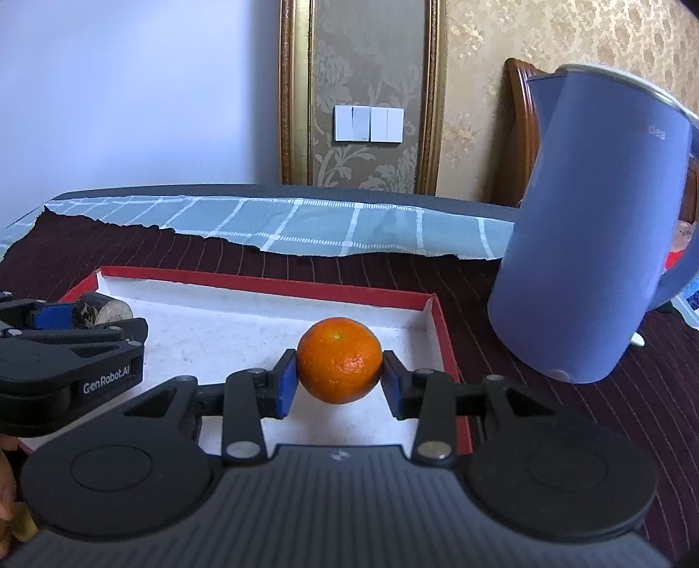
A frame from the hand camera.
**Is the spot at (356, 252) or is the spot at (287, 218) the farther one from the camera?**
spot at (287, 218)

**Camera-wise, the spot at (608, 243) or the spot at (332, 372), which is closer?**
spot at (332, 372)

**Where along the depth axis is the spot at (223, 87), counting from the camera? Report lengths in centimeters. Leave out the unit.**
71.1

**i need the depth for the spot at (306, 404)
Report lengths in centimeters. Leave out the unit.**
19.2

